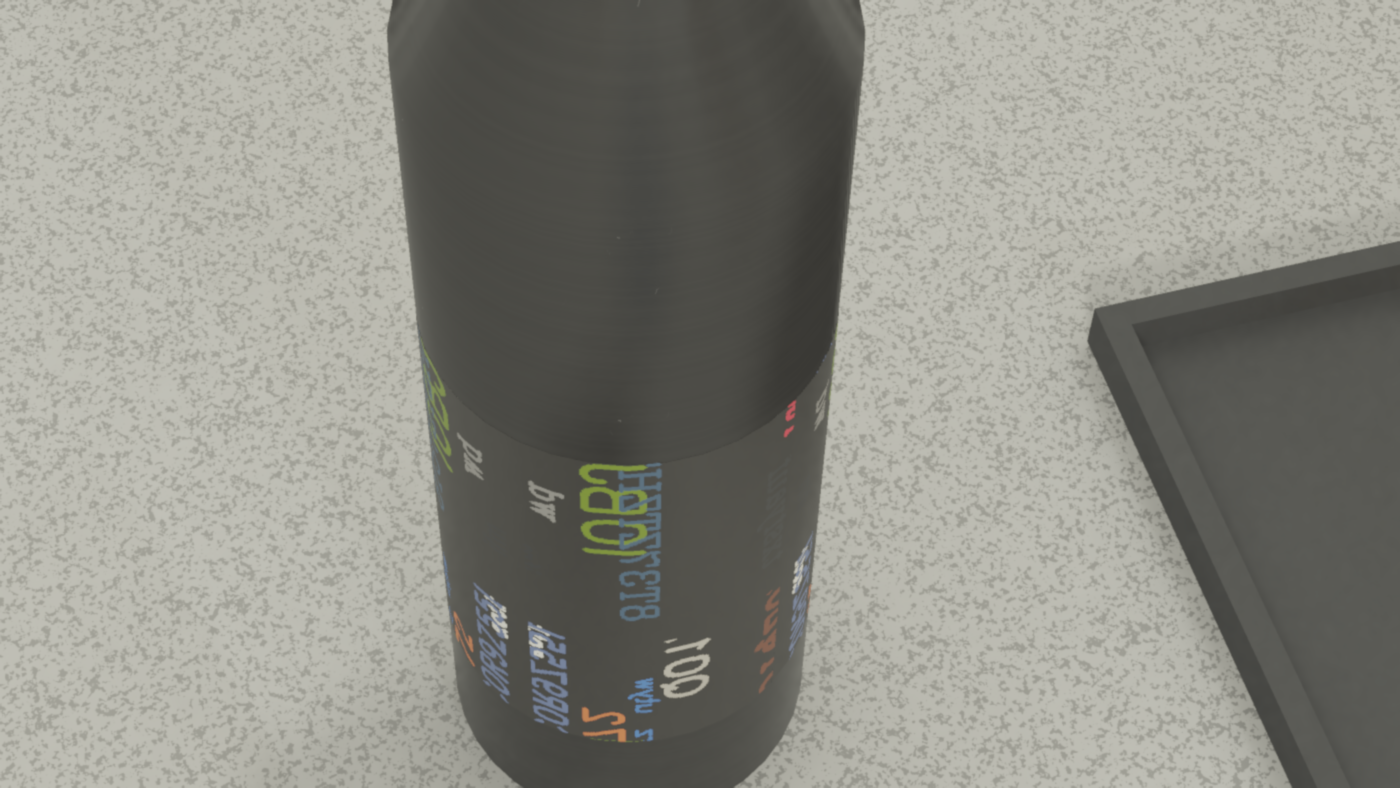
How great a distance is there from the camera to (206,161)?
77.6cm

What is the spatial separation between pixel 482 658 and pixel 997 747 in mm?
136

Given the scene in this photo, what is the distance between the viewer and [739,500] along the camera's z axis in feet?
1.814

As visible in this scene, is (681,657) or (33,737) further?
(33,737)

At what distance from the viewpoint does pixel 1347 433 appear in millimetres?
724

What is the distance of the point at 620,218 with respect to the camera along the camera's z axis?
468 mm

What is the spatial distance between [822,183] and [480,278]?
0.066 metres

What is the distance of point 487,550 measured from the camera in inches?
22.75

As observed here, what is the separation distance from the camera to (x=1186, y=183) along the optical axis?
30.63 inches

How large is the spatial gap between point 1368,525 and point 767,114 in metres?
0.302

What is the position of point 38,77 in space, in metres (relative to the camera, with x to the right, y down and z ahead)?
(-0.196, -0.094, 0.793)

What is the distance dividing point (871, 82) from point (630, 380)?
0.312 metres

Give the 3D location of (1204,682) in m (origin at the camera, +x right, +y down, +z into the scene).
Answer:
(0.128, 0.073, 0.682)

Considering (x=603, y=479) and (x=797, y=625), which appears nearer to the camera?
(x=603, y=479)

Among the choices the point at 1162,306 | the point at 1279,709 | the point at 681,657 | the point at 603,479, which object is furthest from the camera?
the point at 1162,306

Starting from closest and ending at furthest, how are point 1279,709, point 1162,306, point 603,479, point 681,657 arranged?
point 603,479, point 681,657, point 1279,709, point 1162,306

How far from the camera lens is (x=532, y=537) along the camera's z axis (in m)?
0.560

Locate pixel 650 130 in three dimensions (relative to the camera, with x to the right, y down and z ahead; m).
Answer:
(-0.009, -0.045, 0.460)

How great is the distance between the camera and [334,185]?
771 millimetres

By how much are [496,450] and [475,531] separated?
1.58 inches

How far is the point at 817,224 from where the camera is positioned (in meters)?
0.499

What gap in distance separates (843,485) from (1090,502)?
6.6cm

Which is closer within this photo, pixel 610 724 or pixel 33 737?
pixel 610 724
